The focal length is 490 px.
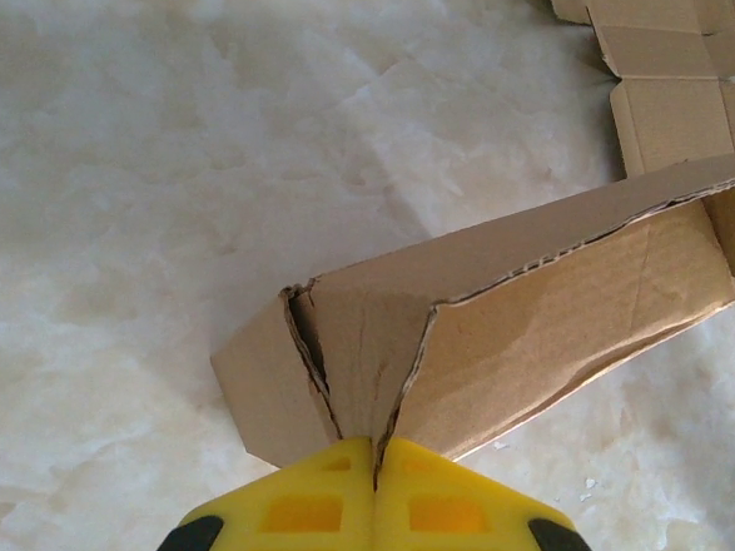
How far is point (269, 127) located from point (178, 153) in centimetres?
5.2

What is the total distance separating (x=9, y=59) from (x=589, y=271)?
26.2cm

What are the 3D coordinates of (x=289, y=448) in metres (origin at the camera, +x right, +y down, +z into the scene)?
(-0.025, 0.056, 0.159)

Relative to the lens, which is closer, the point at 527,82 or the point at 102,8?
the point at 102,8

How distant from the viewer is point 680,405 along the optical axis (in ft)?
1.245

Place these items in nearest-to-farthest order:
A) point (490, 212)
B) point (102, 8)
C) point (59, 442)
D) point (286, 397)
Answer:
point (286, 397) < point (59, 442) < point (102, 8) < point (490, 212)

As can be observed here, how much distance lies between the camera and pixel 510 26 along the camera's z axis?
14.45 inches

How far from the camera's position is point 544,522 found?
2.44 inches

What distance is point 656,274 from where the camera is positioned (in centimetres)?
14.8

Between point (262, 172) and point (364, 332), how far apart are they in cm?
19.4

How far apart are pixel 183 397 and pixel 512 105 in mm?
290

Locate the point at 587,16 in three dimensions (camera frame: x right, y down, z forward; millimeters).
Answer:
(178, -209, 397)

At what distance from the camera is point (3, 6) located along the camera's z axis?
0.229 metres

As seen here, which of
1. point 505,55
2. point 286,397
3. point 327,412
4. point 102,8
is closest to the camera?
point 327,412

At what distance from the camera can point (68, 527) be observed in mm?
206

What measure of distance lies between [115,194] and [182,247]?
0.127ft

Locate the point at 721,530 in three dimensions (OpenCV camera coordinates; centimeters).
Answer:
(27.8, 20.0, 37.6)

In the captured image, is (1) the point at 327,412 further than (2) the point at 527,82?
No

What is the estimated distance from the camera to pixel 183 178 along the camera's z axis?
9.85 inches

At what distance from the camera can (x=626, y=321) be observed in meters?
0.142

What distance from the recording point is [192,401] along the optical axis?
23.5cm

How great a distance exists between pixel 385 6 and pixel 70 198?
22.4 centimetres

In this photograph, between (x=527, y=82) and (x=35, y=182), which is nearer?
(x=35, y=182)
